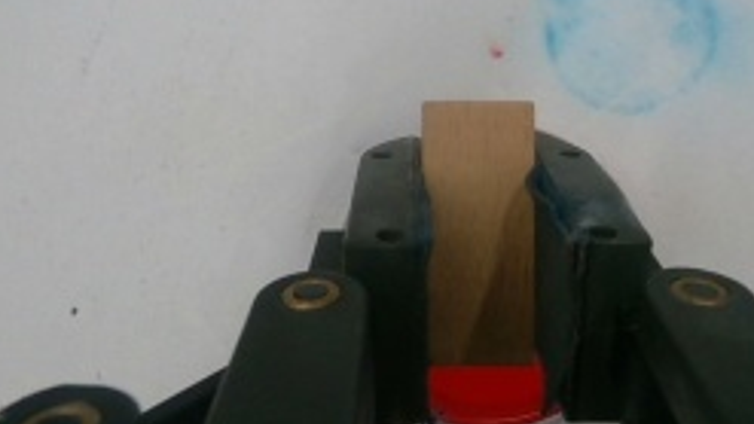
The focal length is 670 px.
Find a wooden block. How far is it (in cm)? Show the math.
Pixel: (477, 135)
Edges: (477, 102), (477, 364)
Span in the image = 364 − 102 = 262 px
Real span ≈ 3.8 cm
Distance = focal length × real span ÷ span in the image = 670 × 3.8 ÷ 262 = 9.7 cm
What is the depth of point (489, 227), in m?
0.096
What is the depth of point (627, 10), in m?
0.184
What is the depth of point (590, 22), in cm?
18.5
